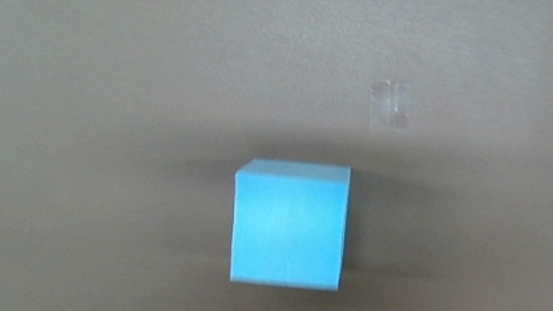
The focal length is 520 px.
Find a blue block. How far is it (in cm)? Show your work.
Position in the image: (291, 205)
Endpoints: (234, 219), (344, 228)
Apparent size = √((344 − 234)² + (228 − 219)²) = 110 px
Actual size ≈ 6.2 cm
Distance from the camera = focal length × actual size / apparent size = 520 × 6.2 / 110 = 29.3 cm
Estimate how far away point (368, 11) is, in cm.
31.6
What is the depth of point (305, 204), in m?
0.29
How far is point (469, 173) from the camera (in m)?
0.34
